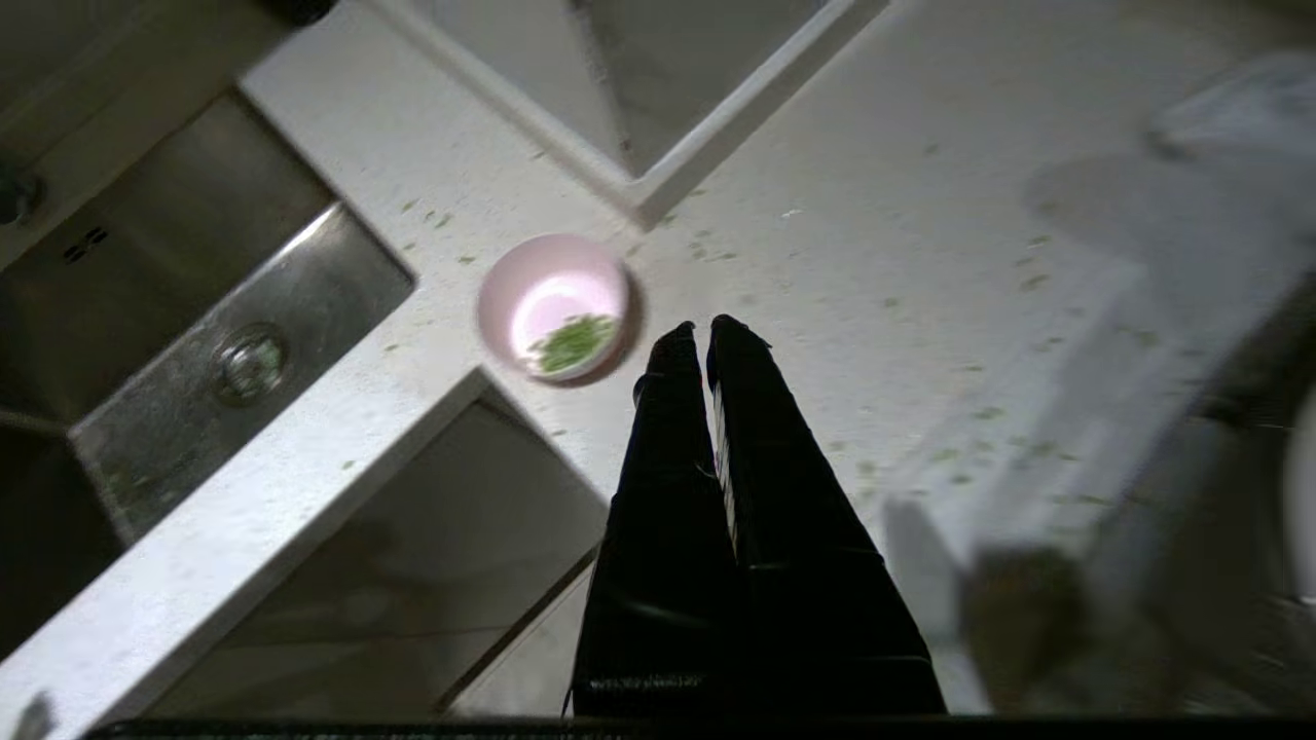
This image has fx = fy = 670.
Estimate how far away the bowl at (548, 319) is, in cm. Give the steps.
Physical span ≈ 11.5 cm
Endpoints: (533, 375), (571, 234)
Apparent span = √((571 − 533)² + (375 − 234)²) = 146 px
Distance from the camera = focal length × physical span ÷ apparent span = 670 × 11.5 ÷ 146 = 52.8 cm
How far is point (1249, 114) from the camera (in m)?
0.459
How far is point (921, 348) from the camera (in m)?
0.482
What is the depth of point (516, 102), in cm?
57.6
